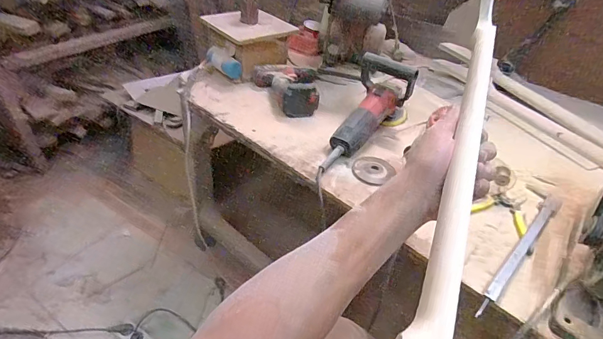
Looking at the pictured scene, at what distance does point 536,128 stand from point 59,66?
1851 millimetres

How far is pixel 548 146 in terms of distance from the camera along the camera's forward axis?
84.6 centimetres

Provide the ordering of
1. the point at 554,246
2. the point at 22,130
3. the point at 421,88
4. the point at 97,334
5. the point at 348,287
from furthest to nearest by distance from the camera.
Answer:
the point at 22,130
the point at 97,334
the point at 421,88
the point at 554,246
the point at 348,287

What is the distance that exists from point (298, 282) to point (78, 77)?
5.979ft

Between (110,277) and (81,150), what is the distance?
626 mm

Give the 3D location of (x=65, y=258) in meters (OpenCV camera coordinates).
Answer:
(-0.872, 0.328, 1.321)

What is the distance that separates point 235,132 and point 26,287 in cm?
100.4

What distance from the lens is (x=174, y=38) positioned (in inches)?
76.56

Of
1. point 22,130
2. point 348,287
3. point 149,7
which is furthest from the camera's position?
point 149,7

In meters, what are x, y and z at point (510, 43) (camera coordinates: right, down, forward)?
(0.631, -0.383, 1.083)

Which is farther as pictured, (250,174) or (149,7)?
(149,7)

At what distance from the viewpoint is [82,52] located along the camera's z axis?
5.469 feet

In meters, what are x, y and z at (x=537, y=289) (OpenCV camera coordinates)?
(0.349, 0.177, 0.531)

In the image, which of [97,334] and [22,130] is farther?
[22,130]

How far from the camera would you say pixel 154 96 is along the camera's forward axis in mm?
1483

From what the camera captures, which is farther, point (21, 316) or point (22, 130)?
point (22, 130)

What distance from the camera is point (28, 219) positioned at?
1.494m

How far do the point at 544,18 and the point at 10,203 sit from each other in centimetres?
213.7

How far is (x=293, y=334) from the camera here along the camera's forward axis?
0.307 meters

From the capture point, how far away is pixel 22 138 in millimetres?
1472

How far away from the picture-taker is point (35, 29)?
4.690 feet

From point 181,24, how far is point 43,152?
92.4 centimetres

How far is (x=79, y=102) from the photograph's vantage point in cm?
167.0
